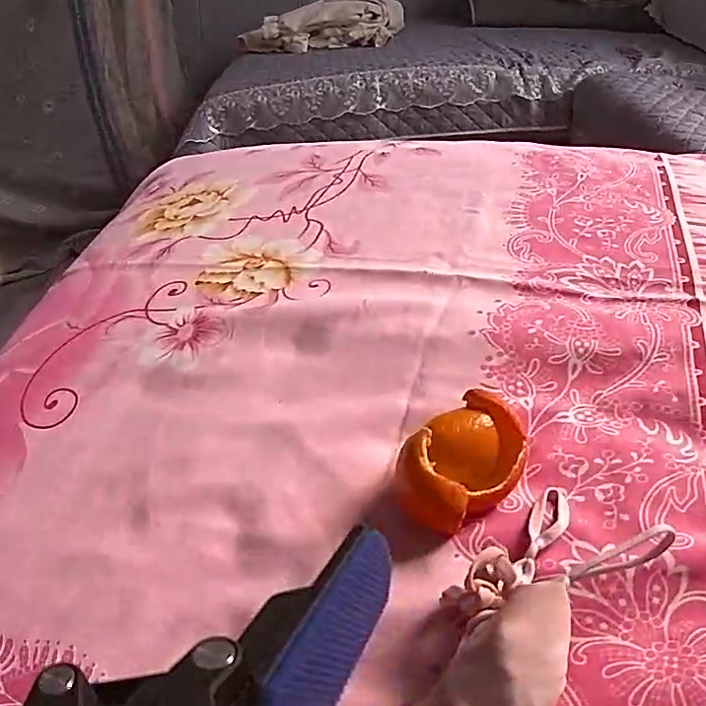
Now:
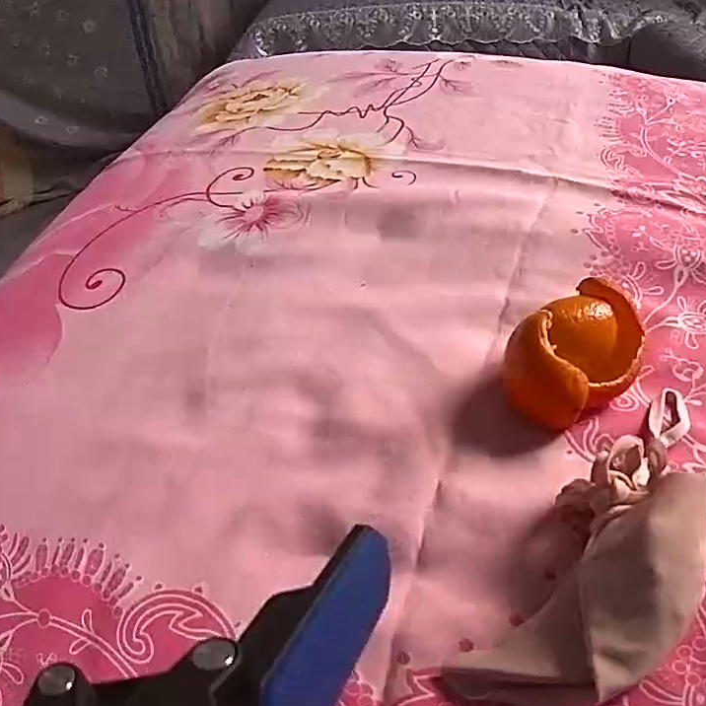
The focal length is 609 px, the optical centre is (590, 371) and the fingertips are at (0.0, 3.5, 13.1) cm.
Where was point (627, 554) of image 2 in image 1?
[482, 658]
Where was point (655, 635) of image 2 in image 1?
out of view
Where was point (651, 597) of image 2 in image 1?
[506, 693]
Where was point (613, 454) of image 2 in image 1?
[480, 563]
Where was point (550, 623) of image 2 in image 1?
out of view
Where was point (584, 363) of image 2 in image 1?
[464, 474]
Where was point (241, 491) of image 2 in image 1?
[180, 600]
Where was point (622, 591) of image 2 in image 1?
[481, 688]
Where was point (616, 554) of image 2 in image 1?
[472, 658]
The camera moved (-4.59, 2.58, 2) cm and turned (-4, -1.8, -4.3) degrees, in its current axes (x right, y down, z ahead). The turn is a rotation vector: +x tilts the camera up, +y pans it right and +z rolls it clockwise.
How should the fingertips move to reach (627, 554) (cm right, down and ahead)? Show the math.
Match in image 1: (482, 658)
Lens distortion: too large to triangulate
Depth ≈ 16.8 cm
Right of the camera ≈ 1.1 cm
Down from the camera ≈ 5.2 cm
Offset = (right, down, depth) - fingertips = (1.1, 5.2, 16.8) - (0.0, 3.5, 13.1) = (1.1, 1.7, 3.7) cm
Would the fingertips close on that exact spot? no
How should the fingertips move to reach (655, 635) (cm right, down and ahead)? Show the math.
Match in image 1: out of view, so can't triangulate
Depth ≈ 15.9 cm
Right of the camera ≈ 1.8 cm
Down from the camera ≈ 7.4 cm
Offset = (right, down, depth) - fingertips = (1.8, 7.4, 15.9) - (0.0, 3.5, 13.1) = (1.8, 3.9, 2.8) cm
Would the fingertips close on that exact spot? no
